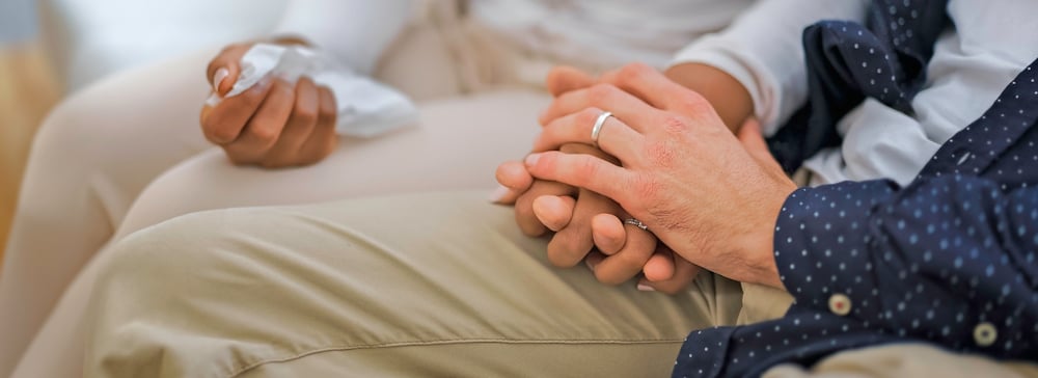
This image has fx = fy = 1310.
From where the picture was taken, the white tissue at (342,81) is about 39.9 in away.
